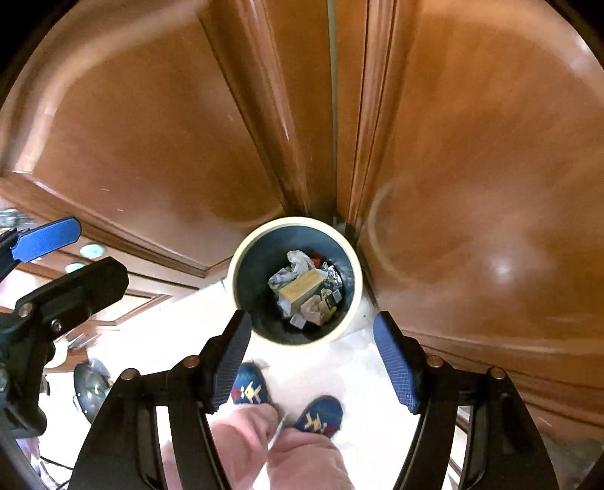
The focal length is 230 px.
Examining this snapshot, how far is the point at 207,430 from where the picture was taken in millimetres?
47

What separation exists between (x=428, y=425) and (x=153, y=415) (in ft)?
0.292

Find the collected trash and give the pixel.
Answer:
(302,290)

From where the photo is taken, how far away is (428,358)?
0.076 meters

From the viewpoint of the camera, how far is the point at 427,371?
2.73 inches

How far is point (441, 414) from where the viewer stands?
0.049 m

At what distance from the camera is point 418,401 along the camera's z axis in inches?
2.45

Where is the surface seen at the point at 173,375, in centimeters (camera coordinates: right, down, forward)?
(-4.7, 4.0, 6.2)

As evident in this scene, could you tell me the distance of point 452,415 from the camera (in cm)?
4.8

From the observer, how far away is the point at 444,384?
0.061 m

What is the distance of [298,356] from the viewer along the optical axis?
1.749 ft

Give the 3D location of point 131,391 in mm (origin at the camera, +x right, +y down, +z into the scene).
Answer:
(-60, 44, 51)
